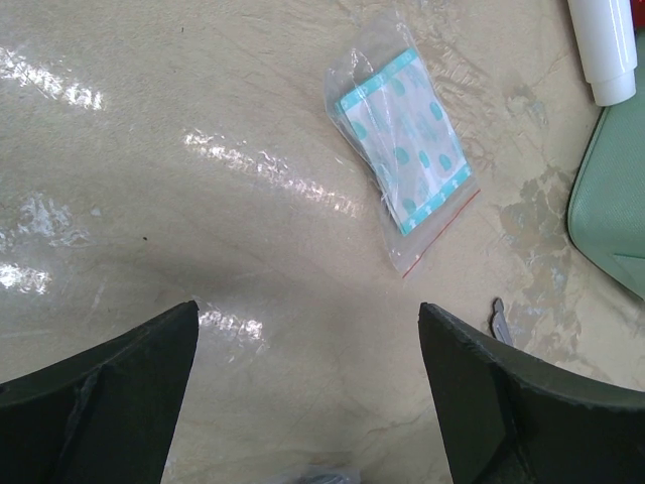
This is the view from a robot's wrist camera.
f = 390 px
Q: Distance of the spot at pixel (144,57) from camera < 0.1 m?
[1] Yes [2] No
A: [2] No
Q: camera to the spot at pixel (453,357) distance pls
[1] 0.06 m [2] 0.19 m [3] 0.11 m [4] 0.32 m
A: [3] 0.11 m
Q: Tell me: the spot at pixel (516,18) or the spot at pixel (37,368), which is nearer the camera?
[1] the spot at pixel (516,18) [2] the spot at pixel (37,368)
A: [2] the spot at pixel (37,368)
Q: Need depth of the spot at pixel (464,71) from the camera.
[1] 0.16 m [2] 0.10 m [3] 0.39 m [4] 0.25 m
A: [4] 0.25 m
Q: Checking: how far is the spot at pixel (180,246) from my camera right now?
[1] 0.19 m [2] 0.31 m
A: [1] 0.19 m
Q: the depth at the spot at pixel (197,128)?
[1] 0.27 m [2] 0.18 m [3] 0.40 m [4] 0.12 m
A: [2] 0.18 m
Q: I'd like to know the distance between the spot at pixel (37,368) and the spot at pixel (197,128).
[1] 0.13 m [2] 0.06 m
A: [1] 0.13 m
